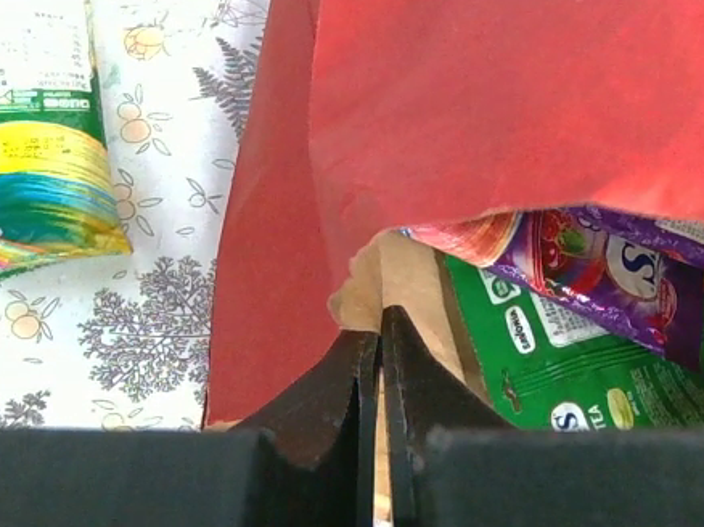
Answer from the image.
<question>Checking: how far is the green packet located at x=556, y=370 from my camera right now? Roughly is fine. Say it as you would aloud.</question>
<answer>Two hundred seventy-two millimetres</answer>
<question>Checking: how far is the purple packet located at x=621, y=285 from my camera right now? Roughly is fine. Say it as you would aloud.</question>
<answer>Two hundred sixty-eight millimetres</answer>
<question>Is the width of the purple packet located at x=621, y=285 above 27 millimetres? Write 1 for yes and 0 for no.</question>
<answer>1</answer>
